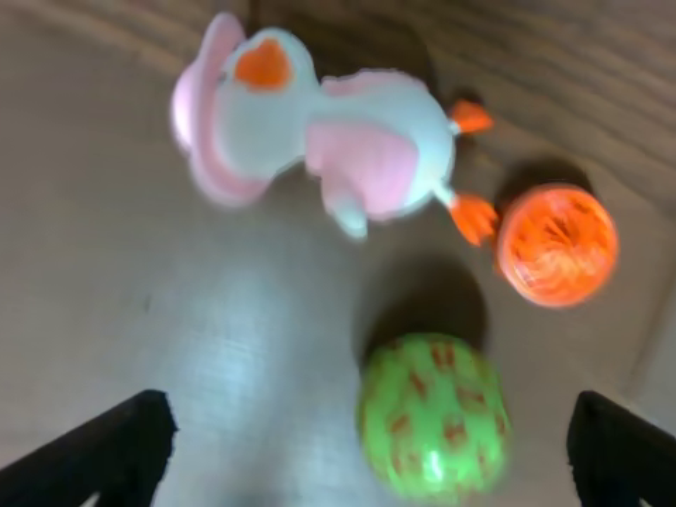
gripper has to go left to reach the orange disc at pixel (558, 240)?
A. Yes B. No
B
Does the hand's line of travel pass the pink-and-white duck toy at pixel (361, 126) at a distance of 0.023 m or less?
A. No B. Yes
A
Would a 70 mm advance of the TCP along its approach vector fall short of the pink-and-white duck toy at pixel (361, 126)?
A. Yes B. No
A
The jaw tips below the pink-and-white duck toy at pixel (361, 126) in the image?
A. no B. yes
B
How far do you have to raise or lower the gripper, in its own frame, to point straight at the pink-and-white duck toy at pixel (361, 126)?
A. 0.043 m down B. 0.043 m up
B
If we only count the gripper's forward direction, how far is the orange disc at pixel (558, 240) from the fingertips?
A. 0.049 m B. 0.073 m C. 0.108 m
C
